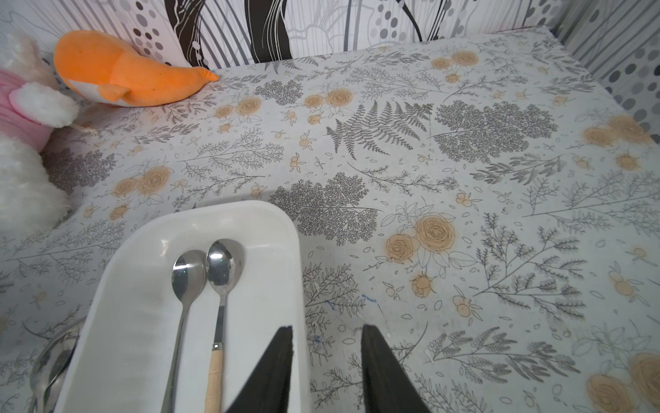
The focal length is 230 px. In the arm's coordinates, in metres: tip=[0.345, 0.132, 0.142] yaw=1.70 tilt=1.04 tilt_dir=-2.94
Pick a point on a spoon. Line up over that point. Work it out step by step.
Spoon: at (189, 274)
Spot straight below the gripper: (345, 353)
Offset right in the image ≈ -0.148 m
Offset up in the image ≈ 0.060 m
Image right, in the arm's axes = (cos(yaw), sin(yaw)) = (cos(1.70), sin(1.70)) = (-0.129, 0.992)
Image up, in the arm's axes = (-sin(yaw), cos(yaw)) = (-0.992, -0.129)
Move = offset right * image right + offset up * image up = -0.148 * (-0.129, 0.992) + 0.060 * (-0.992, -0.129) = (-0.040, -0.155) m
New position = tip + move = (0.345, 0.132) + (-0.040, -0.155) = (0.305, -0.023) m
Length of the move = sqrt((-0.040)^2 + (-0.155)^2) = 0.160 m
Lined up before the move (within 0.02 m)? 0.160 >= 0.02, so no
